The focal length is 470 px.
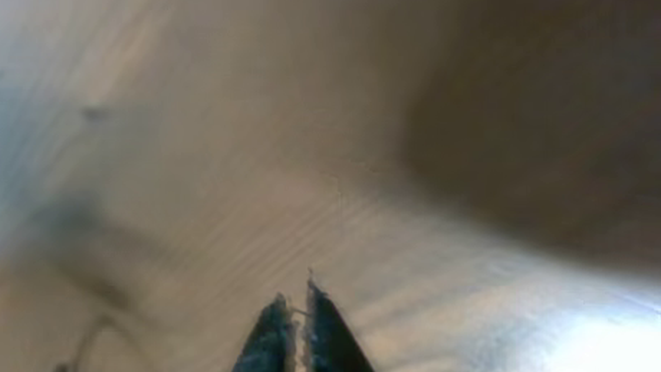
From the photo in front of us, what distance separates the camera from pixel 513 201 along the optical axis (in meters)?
0.134

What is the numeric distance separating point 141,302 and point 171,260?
37mm

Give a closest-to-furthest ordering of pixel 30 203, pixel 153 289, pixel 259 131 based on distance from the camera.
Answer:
pixel 259 131 < pixel 153 289 < pixel 30 203

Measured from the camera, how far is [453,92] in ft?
0.455

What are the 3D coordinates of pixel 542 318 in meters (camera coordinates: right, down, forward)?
(0.057, 0.036, 0.134)

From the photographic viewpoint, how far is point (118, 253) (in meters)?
0.239

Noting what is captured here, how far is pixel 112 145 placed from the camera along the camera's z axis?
0.762ft

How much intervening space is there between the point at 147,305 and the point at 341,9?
17.1cm

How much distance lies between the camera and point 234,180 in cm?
18.8

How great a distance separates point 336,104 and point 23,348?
12.21 inches

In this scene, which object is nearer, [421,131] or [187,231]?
[421,131]

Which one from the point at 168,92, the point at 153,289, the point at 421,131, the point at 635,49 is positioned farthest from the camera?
the point at 153,289

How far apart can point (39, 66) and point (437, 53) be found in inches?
9.72

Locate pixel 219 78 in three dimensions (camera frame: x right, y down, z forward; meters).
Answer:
(-0.046, -0.044, 0.187)

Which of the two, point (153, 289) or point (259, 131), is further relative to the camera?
point (153, 289)

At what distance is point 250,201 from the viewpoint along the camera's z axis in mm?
185

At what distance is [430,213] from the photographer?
147mm

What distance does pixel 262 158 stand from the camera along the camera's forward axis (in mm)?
180

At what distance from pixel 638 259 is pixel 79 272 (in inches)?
10.50

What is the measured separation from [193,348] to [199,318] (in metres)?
0.017

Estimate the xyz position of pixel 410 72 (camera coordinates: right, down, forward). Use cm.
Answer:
(2.4, -3.5, 14.5)

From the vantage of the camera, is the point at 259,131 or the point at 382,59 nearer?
the point at 382,59

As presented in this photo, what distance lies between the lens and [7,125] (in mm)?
297
